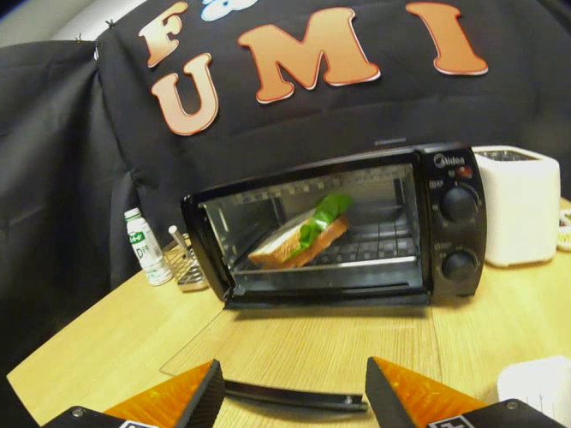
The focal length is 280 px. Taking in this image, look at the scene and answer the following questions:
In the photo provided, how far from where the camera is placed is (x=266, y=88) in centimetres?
70.8

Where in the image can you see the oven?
(334, 225)

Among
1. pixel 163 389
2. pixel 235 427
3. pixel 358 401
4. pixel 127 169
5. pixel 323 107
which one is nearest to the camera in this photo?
pixel 163 389

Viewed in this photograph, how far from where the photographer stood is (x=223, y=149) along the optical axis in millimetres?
823

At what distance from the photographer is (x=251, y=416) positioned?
6.89 inches

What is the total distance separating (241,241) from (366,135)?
47.8 cm

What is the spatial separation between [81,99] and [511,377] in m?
1.40

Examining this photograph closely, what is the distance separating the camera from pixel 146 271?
1.756 ft

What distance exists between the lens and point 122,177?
3.122 ft

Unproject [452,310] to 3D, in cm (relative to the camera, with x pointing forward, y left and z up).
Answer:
(24.4, -17.9, -11.2)

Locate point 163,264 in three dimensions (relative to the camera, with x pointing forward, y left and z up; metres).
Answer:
(0.548, 0.262, -0.115)

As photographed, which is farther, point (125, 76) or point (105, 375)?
point (125, 76)

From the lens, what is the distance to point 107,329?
0.40m

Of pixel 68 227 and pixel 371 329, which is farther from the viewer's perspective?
pixel 68 227

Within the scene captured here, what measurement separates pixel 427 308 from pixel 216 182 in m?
0.75

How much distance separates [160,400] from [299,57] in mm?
805

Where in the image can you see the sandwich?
(303,237)

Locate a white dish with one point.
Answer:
(544, 389)

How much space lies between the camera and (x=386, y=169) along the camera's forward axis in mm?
237

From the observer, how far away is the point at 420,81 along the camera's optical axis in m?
0.56
